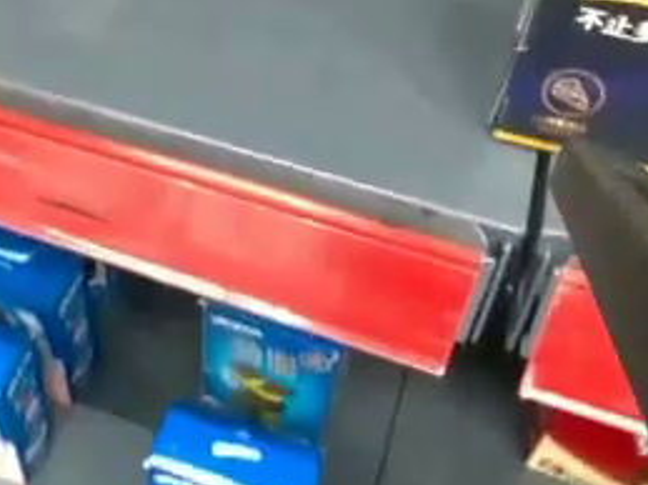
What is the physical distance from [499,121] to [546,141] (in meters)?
0.015

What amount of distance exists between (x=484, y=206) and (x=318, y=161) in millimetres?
49

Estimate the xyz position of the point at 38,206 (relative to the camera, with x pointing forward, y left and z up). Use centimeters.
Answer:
(26.3, 9.6, 1.2)

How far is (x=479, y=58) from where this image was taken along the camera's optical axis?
29.1 cm

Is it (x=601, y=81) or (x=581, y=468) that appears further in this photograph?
(x=581, y=468)

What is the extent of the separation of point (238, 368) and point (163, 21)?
323mm

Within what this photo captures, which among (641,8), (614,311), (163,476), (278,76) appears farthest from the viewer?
(163,476)

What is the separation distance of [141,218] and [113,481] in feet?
1.305

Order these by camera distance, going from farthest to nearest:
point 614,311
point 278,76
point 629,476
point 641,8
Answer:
1. point 629,476
2. point 278,76
3. point 641,8
4. point 614,311

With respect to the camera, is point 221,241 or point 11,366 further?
point 11,366

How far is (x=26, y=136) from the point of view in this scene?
254 mm

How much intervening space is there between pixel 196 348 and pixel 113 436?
0.304 ft

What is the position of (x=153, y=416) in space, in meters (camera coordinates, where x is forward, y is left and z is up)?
(0.626, 0.132, -0.133)

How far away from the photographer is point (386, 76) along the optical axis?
280 mm

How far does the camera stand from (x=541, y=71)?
242 millimetres

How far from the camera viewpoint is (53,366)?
58.1 centimetres

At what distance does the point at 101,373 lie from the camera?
63.9 cm

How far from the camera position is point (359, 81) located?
27.7 cm

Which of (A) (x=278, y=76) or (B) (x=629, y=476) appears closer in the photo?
(A) (x=278, y=76)

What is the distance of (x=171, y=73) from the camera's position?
270 mm

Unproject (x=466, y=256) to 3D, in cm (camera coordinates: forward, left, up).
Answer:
(23.8, -3.8, -0.3)

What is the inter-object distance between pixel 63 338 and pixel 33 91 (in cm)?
35.3

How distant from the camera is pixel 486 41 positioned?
298 mm
